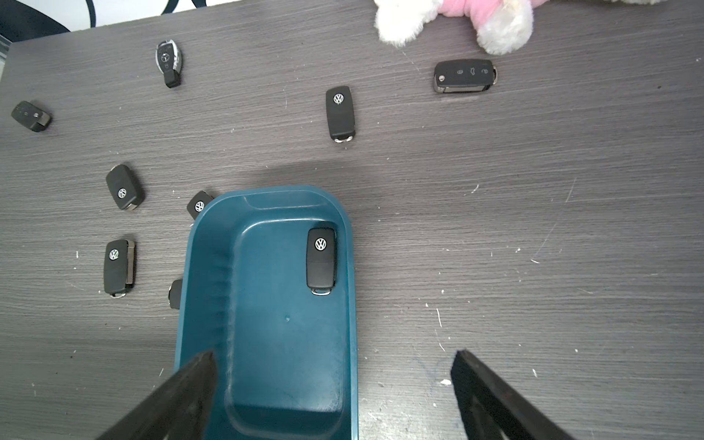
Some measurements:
Query: How wide is the car key seen at (460, 75), so I know how far to open the claw?
Result: 3.7 centimetres
Query: Please tell me how long the car key seen at (460, 75) is.
Result: 7.1 centimetres
Query: I'd like the distance from the camera to the car key seen at (460, 75).
Result: 28.9 centimetres
